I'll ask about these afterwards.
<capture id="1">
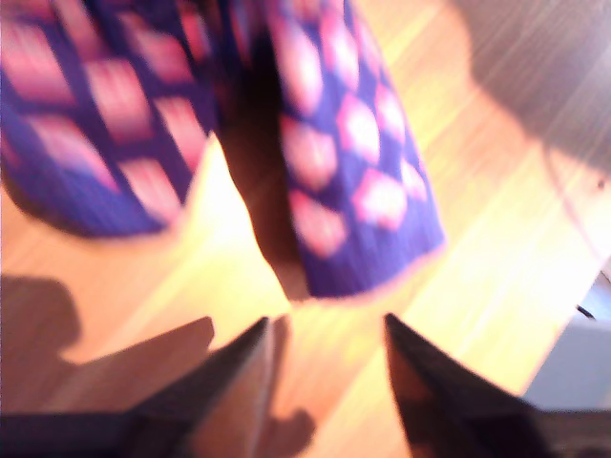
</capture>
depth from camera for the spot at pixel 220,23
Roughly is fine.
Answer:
17 cm.
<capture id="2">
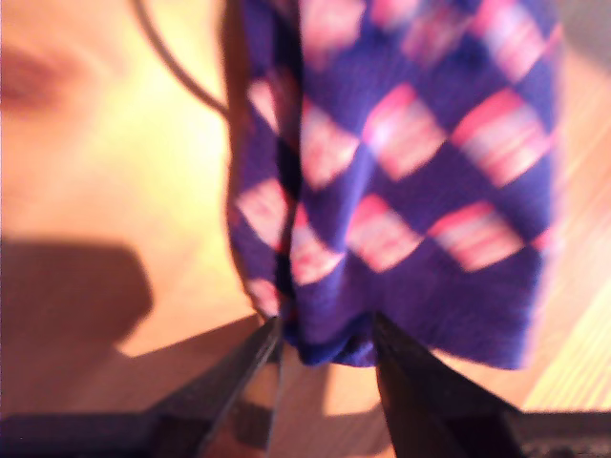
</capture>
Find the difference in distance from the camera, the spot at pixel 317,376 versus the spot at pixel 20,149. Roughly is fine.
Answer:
3 cm.
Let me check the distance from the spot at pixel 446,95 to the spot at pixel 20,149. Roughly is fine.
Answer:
11 cm.
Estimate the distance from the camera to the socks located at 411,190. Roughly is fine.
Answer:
12 cm.
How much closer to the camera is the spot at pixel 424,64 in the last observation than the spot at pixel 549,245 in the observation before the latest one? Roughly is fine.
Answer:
14 cm.
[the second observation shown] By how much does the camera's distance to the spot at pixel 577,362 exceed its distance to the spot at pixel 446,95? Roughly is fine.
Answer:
7 cm.
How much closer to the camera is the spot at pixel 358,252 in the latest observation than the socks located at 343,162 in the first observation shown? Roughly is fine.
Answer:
4 cm.
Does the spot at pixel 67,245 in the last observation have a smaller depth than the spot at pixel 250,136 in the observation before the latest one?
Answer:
Yes.
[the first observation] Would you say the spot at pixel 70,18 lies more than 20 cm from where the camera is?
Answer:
No.
